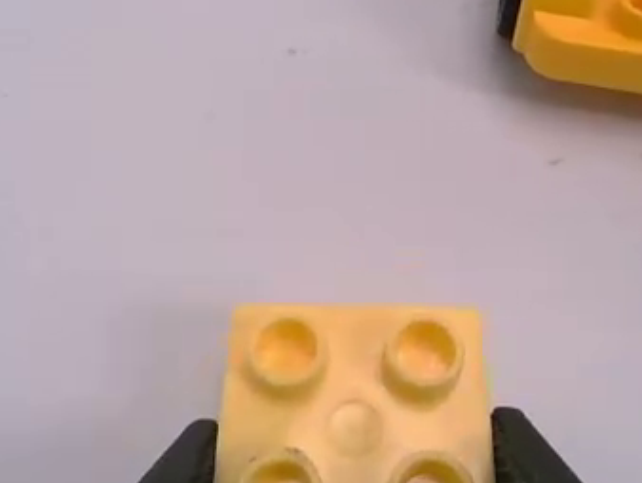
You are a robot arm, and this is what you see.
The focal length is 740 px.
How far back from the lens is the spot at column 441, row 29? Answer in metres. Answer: Around 0.146 metres.
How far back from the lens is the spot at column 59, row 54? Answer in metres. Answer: Depth: 0.146 metres.
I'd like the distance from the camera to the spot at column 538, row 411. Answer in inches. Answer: I'd say 4.2 inches.
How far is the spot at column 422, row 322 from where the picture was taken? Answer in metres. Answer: Roughly 0.094 metres.
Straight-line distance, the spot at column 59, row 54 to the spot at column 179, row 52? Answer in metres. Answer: I'd say 0.024 metres.
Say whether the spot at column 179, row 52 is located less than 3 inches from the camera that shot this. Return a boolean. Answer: False
